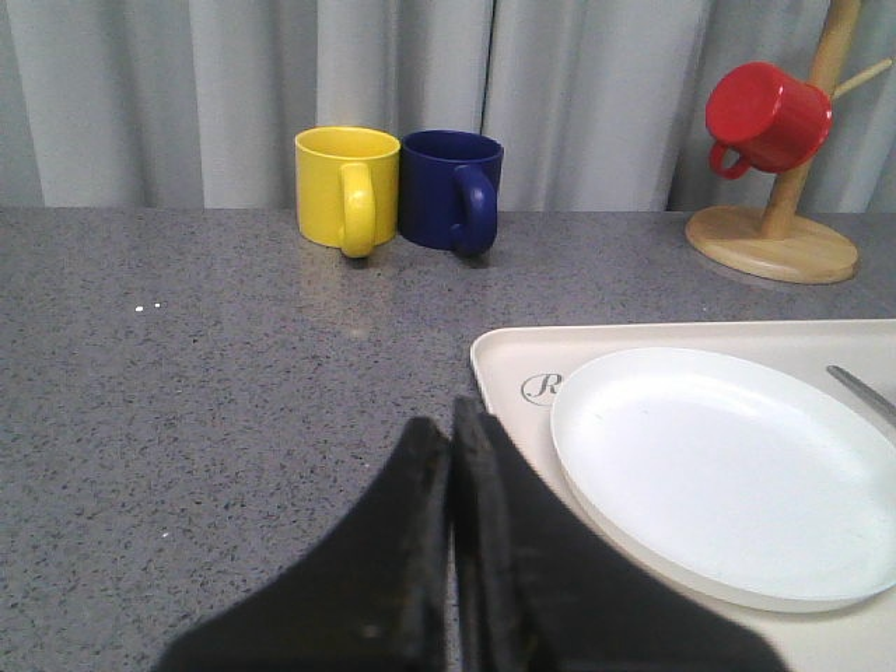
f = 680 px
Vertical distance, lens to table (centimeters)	25.2
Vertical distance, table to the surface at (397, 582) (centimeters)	19.5
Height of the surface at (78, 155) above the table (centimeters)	4.6
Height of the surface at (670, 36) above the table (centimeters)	17.0
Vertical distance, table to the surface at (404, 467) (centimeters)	18.2
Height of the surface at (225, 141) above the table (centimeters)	6.4
